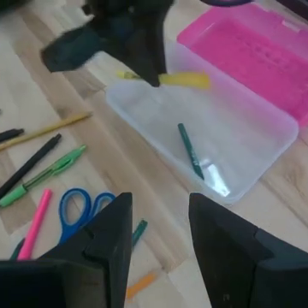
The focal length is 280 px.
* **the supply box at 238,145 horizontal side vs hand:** right
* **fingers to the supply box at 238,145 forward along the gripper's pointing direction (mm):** 240
